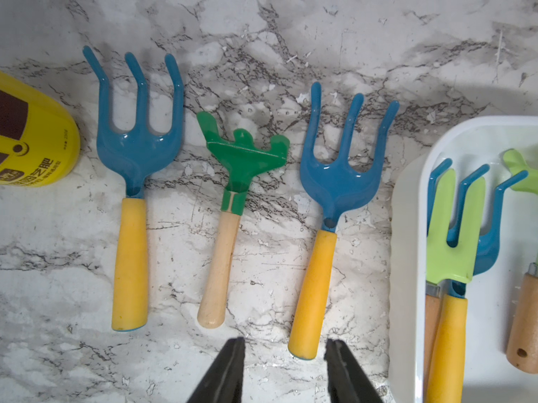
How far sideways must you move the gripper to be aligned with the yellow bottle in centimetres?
17.4 left
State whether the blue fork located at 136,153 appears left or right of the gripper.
left
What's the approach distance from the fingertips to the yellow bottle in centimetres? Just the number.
9.4
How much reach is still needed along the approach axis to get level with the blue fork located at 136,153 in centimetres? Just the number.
14.2
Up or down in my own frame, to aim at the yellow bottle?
up
